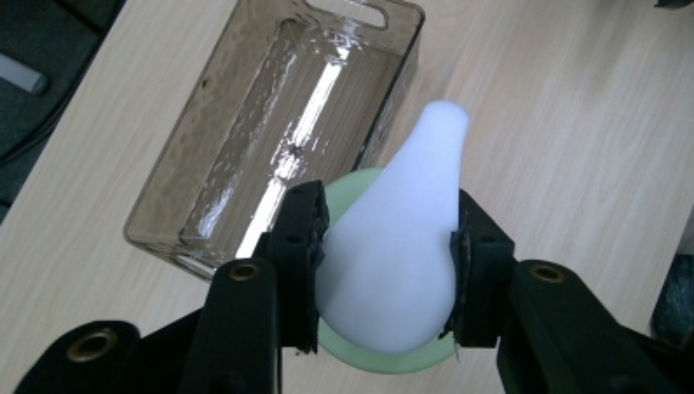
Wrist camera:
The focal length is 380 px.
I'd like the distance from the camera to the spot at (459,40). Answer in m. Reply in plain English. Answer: Looking through the camera, the spot at (459,40) is about 0.365 m away.
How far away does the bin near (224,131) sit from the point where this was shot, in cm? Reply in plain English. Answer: The bin near (224,131) sits 37.7 cm from the camera.
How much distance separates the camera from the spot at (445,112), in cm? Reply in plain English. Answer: The spot at (445,112) has a depth from the camera of 12.2 cm.
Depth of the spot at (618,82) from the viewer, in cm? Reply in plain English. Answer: The camera is separated from the spot at (618,82) by 33.8 cm.
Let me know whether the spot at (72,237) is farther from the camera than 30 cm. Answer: Yes
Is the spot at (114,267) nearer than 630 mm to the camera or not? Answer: Yes
